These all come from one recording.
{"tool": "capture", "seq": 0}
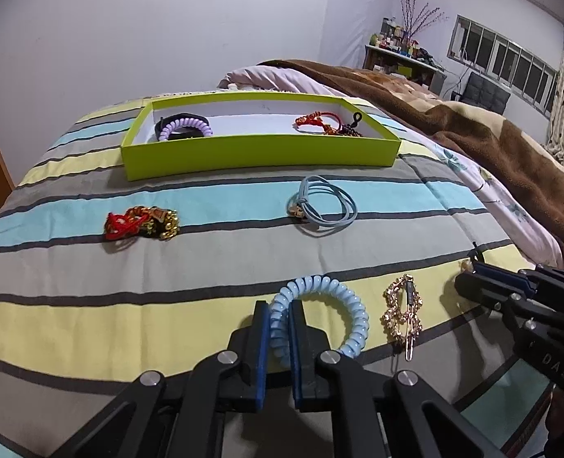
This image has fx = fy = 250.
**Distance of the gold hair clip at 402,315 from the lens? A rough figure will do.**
5 inches

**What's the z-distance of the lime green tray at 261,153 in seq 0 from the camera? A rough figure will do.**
8 inches

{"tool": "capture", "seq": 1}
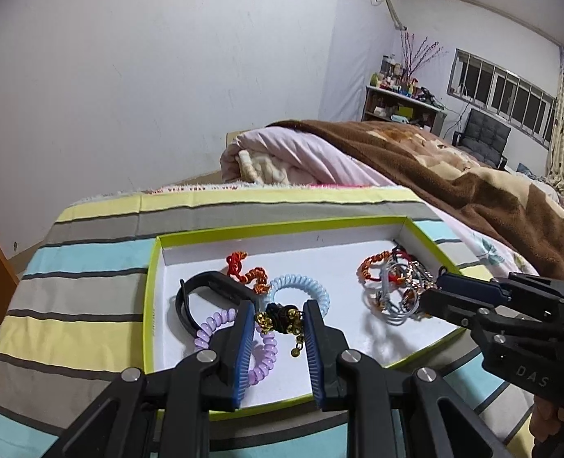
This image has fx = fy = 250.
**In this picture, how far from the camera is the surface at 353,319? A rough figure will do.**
8 inches

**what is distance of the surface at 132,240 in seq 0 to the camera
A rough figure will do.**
6 inches

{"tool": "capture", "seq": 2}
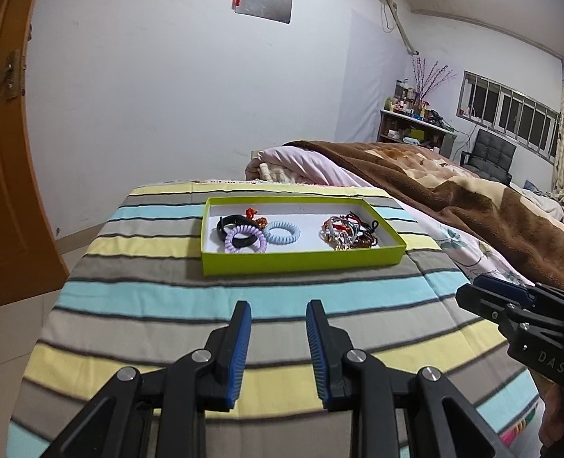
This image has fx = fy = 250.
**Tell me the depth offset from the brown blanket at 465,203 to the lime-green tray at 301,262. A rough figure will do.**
-14 inches

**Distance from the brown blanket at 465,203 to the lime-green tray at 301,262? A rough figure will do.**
27 inches

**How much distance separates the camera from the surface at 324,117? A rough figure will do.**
70 inches

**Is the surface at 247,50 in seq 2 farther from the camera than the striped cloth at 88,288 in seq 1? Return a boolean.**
true

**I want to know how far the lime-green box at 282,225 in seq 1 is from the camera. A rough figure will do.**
9 inches

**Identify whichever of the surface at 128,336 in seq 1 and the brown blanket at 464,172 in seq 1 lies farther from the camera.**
the brown blanket at 464,172 in seq 1

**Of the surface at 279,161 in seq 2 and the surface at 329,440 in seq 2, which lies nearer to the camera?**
the surface at 329,440 in seq 2

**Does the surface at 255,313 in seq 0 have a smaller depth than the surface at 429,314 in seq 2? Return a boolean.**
true

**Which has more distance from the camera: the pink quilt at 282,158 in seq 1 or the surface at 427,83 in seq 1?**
the surface at 427,83 in seq 1

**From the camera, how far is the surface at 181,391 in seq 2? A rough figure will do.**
2 inches

